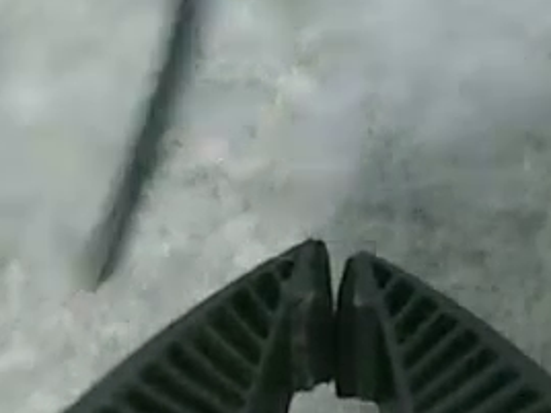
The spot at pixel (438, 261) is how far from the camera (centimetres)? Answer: 14.4 centimetres
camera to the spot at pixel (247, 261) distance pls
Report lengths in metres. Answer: 0.146 metres
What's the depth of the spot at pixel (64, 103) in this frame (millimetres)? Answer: 145 millimetres
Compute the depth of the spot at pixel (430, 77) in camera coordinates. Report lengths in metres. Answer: 0.141 metres
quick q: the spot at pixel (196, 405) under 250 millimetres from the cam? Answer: yes
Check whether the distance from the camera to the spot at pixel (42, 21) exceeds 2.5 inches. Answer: yes
